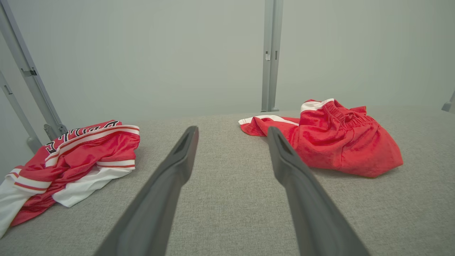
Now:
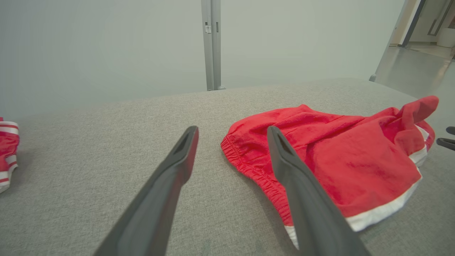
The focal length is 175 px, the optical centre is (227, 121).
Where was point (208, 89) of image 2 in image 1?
[262, 109]
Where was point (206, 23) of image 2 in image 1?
[266, 52]
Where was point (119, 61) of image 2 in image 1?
[191, 83]
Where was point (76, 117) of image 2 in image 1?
[168, 126]
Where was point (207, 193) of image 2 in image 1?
[277, 196]
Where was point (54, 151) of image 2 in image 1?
[158, 149]
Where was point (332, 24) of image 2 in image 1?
[397, 49]
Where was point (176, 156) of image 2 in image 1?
on the gripper
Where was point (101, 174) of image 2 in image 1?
[194, 170]
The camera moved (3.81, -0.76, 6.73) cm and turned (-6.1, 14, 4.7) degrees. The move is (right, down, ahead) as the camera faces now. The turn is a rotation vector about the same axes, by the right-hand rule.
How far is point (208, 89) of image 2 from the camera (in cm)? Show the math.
Same point in image 1: (262, 109)
Lens distortion: small
Corrected for the turn = (262, 109) rotated by (6.1, -14, -4.7) degrees = (217, 89)
Parallax in x = 217 - 208 = 9 px, too small to triangulate
Estimated depth: about 77.4 cm
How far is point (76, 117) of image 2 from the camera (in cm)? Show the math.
Same point in image 1: (168, 126)
Lens distortion: too large to triangulate
Estimated depth: about 33.2 cm
